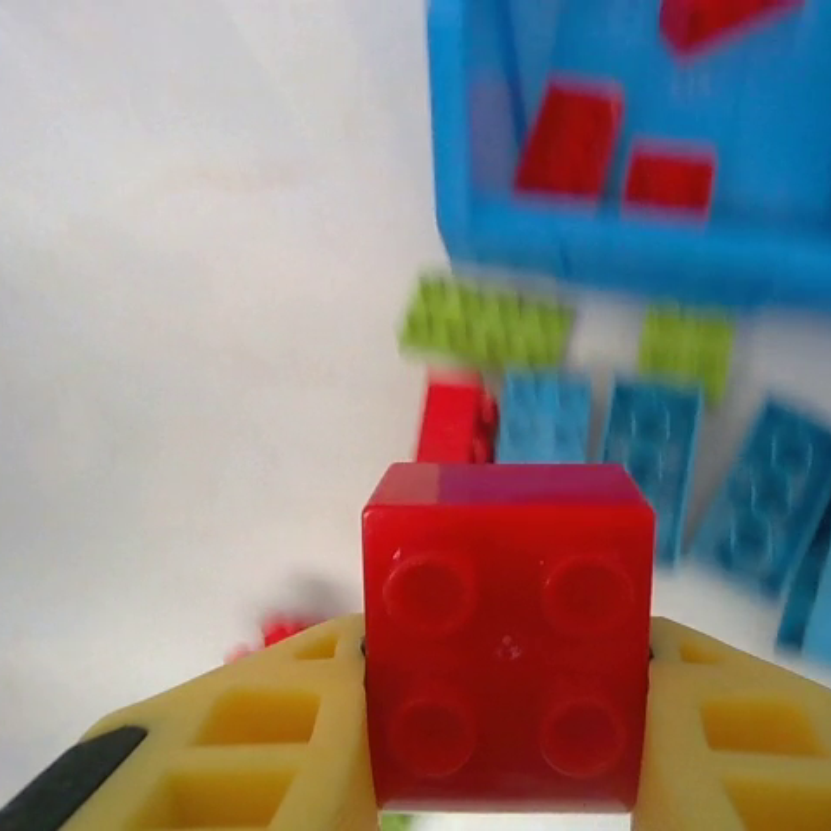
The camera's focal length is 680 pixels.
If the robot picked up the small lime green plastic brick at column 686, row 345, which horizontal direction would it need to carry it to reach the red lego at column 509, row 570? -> left
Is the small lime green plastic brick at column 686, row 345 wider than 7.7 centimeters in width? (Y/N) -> N
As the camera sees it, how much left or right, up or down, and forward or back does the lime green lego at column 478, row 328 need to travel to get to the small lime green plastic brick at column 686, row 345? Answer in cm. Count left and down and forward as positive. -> (-7.5, 0.9, -2.2)
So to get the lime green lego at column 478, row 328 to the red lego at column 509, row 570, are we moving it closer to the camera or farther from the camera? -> closer
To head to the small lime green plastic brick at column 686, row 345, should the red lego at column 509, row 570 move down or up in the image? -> up
